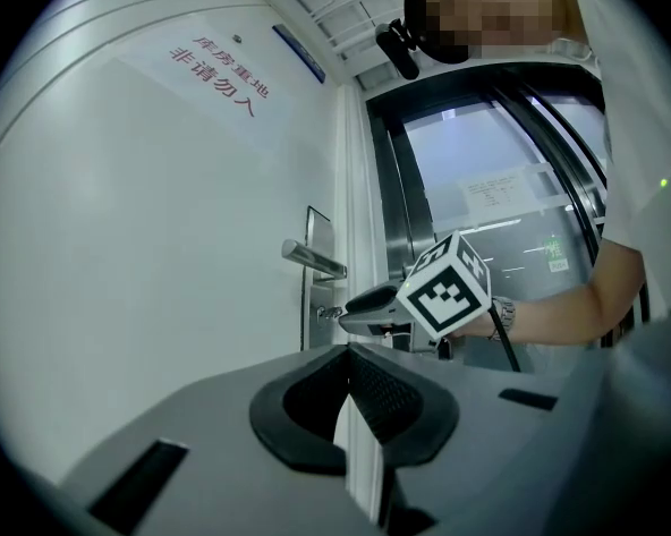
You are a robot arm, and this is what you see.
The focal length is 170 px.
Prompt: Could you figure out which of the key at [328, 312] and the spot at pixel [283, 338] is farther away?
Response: key at [328, 312]

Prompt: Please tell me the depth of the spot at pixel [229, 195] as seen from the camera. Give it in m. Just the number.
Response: 0.187

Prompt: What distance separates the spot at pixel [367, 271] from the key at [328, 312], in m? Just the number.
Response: 0.150

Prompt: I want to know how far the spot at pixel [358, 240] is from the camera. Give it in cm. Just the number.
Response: 39.2

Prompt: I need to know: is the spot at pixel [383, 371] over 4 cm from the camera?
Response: yes

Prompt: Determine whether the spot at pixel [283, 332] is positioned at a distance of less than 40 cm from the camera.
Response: yes

